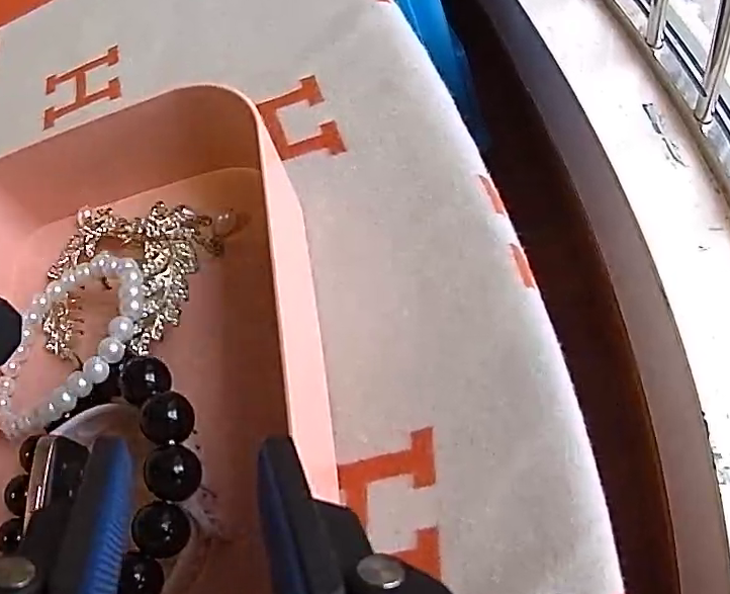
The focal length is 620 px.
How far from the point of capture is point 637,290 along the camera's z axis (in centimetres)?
62.6

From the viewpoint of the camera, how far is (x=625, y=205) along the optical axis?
0.61m

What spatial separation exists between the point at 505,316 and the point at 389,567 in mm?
115

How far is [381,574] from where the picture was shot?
81 mm

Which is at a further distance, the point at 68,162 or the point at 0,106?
the point at 0,106

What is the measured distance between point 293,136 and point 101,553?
0.18m

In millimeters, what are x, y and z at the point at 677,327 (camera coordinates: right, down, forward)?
(302, 28, 534)

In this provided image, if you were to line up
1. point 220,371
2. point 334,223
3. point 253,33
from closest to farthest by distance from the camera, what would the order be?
point 220,371
point 334,223
point 253,33

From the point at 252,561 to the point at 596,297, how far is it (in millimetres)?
711

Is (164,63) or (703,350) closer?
(164,63)

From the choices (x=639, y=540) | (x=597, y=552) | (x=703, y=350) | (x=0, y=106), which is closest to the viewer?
(x=597, y=552)

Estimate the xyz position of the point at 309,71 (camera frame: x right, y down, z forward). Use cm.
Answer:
(-2.0, -9.4, 24.7)

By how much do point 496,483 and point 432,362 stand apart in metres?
0.04

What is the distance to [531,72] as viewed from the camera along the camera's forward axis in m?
0.81

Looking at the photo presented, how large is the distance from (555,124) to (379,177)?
0.64 meters

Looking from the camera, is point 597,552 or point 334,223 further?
point 334,223

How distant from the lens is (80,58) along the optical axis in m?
0.29

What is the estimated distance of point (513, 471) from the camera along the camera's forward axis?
0.546 feet

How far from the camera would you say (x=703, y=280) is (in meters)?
0.54

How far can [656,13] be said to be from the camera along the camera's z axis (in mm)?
603

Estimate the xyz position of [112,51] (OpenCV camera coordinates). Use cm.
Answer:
(-12.6, -13.0, 28.5)

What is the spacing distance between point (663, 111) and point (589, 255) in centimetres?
21.2

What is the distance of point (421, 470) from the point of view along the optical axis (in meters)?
0.17
